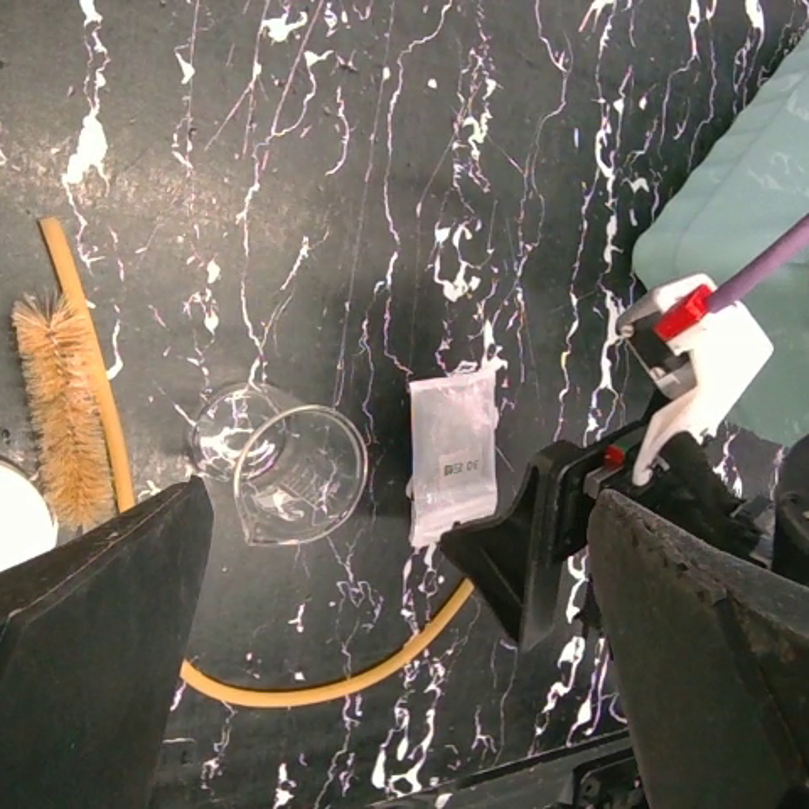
What lateral offset separates the white packet at (455, 408) from the gripper's fingertips? Answer in a sentence. I'd say 3.1 cm right.
How far does the hand need to go straight ahead to be even with the white packet at (455, 408)? Tell me briefly. 18.1 cm from the fingertips.
How far must you still advance to be level with the amber rubber hose at (246, 698)? Tell me briefly. Looks like 4.4 cm.
